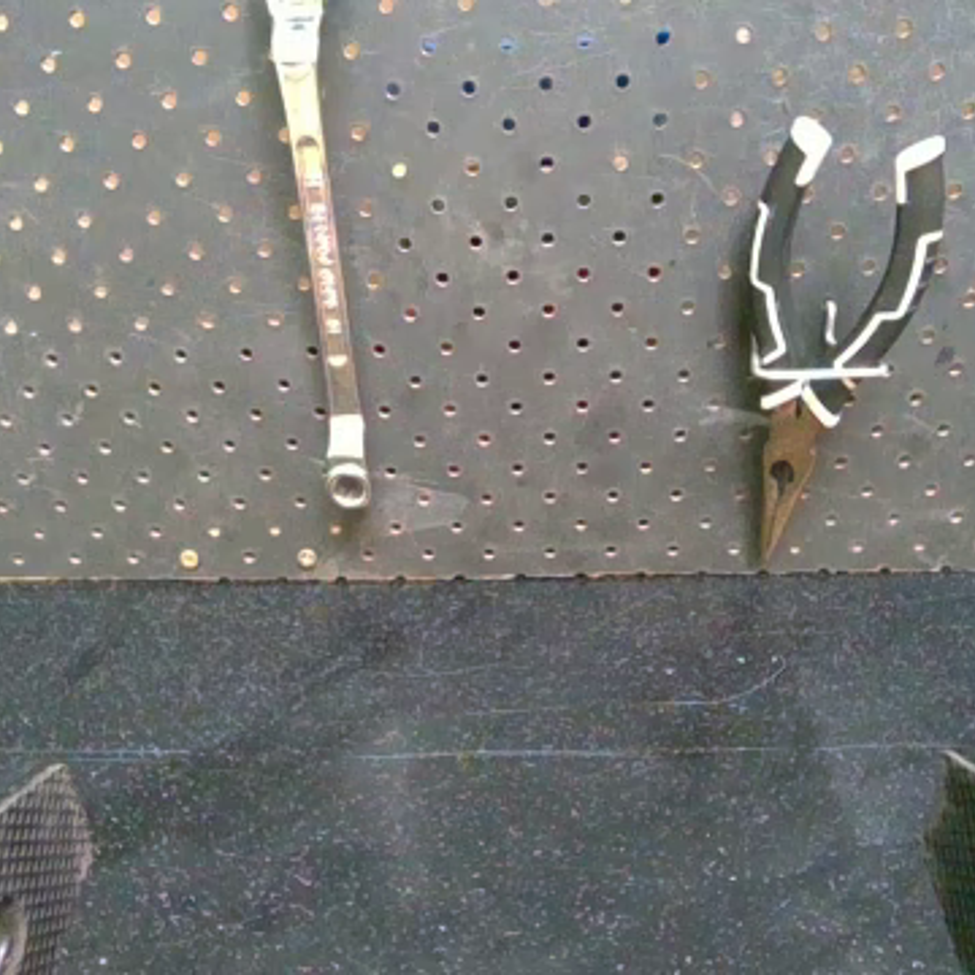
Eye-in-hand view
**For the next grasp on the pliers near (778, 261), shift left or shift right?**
Looks like right.

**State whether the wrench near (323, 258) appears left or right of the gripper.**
Left!

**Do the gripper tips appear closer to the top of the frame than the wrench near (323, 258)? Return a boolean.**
False.

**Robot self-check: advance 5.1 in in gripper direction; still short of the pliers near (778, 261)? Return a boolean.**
true

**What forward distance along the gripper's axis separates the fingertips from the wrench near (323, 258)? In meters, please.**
Roughly 0.238 m.

